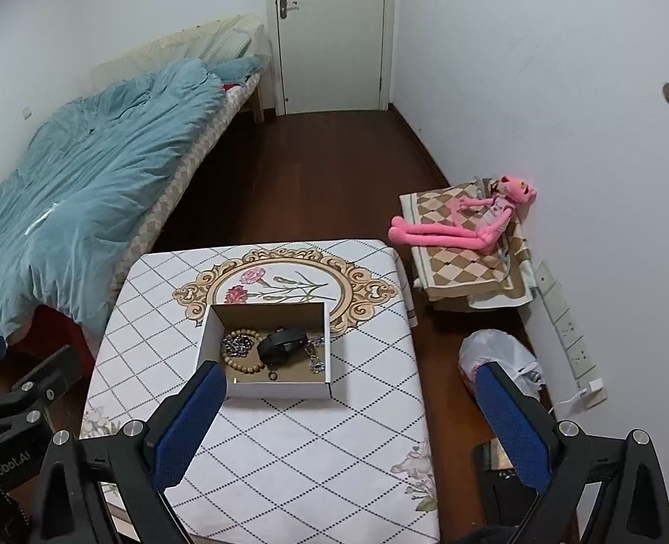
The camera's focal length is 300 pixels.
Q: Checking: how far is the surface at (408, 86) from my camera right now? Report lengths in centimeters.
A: The surface at (408, 86) sits about 173.7 cm away.
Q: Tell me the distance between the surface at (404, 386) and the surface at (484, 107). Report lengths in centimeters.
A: About 105.4 cm, straight-line.
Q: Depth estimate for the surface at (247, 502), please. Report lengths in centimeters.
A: The surface at (247, 502) sits about 29.1 cm away.
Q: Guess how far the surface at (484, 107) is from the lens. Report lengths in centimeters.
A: Estimated at 91.5 cm.
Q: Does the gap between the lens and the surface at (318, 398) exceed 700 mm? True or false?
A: false
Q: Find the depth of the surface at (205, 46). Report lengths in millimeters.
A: Somewhere near 1579 mm.
